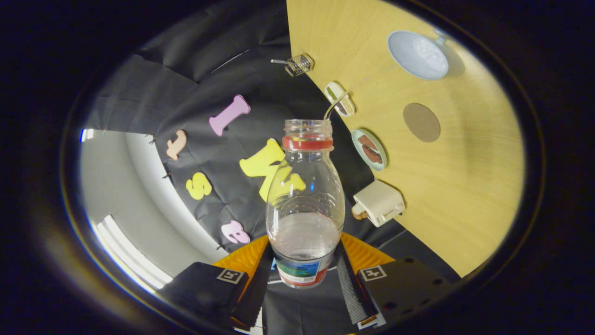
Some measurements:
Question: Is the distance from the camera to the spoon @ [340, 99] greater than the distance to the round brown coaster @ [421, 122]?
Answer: yes

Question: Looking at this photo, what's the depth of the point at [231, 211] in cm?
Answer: roughly 100.4 cm

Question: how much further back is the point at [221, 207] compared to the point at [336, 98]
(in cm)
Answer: roughly 46.1 cm

